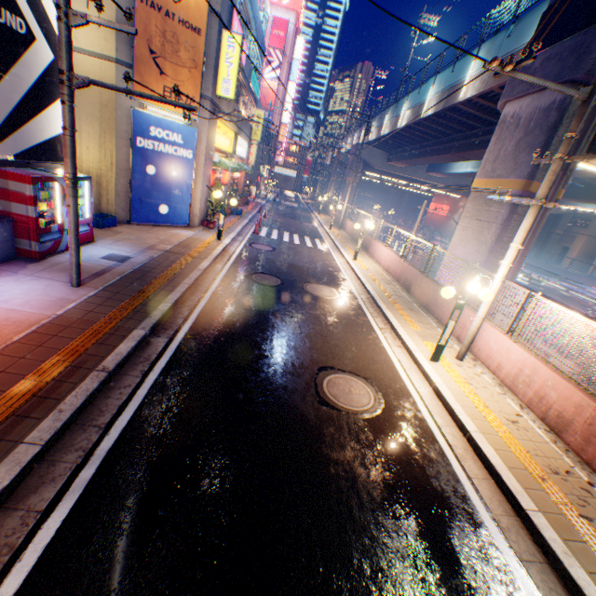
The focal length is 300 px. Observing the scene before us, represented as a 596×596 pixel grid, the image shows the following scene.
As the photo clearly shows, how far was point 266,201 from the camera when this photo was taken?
3891 centimetres

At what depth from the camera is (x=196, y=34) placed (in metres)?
11.7

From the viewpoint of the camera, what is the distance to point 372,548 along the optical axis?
11.2ft

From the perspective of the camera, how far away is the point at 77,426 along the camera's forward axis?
394cm

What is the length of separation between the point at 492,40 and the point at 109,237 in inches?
775

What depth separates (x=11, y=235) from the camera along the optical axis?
23.7ft

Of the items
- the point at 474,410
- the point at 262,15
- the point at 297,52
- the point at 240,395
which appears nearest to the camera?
the point at 240,395

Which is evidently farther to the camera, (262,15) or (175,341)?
(262,15)

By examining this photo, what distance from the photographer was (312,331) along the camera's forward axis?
26.3 ft

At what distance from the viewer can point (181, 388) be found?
5008 millimetres

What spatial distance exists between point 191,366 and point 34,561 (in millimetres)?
3133

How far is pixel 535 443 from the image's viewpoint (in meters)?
5.48

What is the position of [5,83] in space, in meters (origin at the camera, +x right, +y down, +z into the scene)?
(-6.47, -4.74, 6.58)

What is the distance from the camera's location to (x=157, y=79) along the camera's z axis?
37.3 feet

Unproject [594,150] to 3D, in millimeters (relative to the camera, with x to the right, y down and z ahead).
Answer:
(10311, -5131, 10359)

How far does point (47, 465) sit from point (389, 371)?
245 inches

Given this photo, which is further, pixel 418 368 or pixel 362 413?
pixel 418 368

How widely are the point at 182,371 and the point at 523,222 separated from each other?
7882mm

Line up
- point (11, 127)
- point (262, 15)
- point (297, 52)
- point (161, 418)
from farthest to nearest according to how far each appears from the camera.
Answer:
1. point (297, 52)
2. point (262, 15)
3. point (11, 127)
4. point (161, 418)

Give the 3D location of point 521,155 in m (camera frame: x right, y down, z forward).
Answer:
(7.67, -4.87, 10.21)

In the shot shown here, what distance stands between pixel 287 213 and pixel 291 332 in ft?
87.3

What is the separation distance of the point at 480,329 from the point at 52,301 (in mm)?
10409

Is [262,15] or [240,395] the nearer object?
[240,395]
